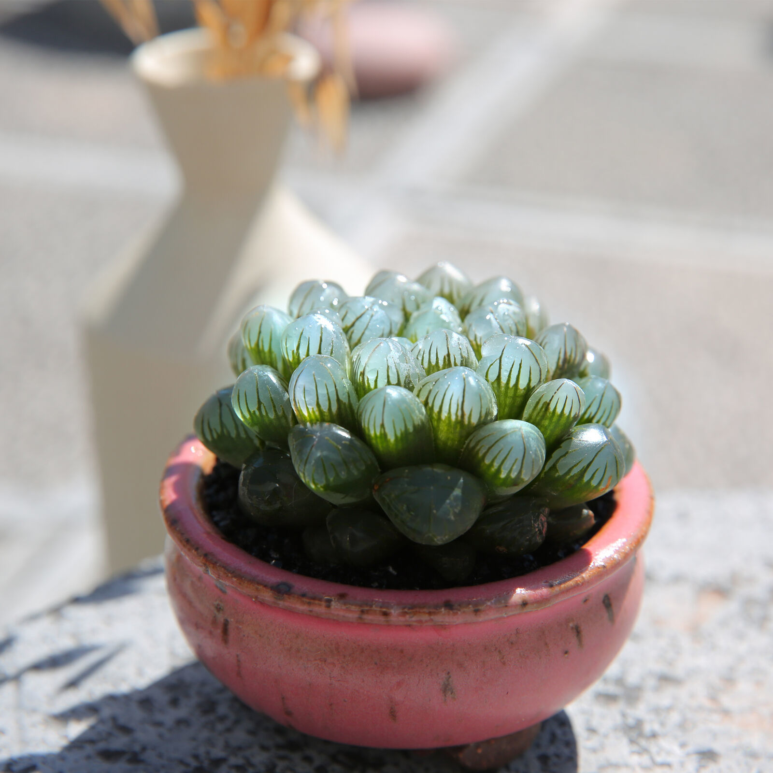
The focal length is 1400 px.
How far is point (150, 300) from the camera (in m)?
0.41
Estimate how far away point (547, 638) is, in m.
0.26
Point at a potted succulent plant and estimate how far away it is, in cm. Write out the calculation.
Pixel: (409, 514)
Endpoints: (366, 742), (451, 266)
Size in the image = √((451 − 366)² + (742 − 266)²) = 484 px
Real size ≈ 9.0 cm
Depth = focal length × real size / size in the image = 1400 × 9.0 / 484 = 26.0 cm
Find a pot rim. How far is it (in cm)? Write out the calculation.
Pixel: (396, 601)
Endpoints: (172, 539), (616, 570)
Size in the image = √((616 − 172)² + (570 − 539)²) = 445 px
Real size ≈ 8.2 cm
Depth = focal length × real size / size in the image = 1400 × 8.2 / 445 = 25.8 cm
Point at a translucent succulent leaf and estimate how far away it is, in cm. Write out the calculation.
Pixel: (431, 502)
Endpoints: (373, 494), (482, 508)
Size in the image = √((482 − 373)² + (508 − 494)²) = 110 px
Real size ≈ 2.0 cm
Depth = focal length × real size / size in the image = 1400 × 2.0 / 110 = 25.5 cm
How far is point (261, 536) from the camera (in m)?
0.27
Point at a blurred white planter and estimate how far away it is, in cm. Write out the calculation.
Pixel: (196, 274)
Endpoints: (111, 571), (285, 38)
Size in the image = √((285 − 111)² + (571 − 38)²) = 561 px
Real size ≈ 16.7 cm
Depth = focal length × real size / size in the image = 1400 × 16.7 / 561 = 41.7 cm
